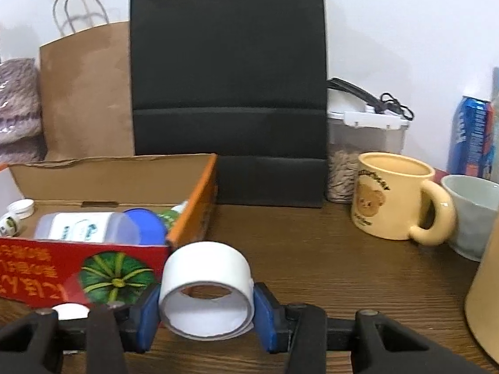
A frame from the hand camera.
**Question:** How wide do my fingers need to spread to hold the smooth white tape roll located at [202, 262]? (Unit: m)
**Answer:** 0.037

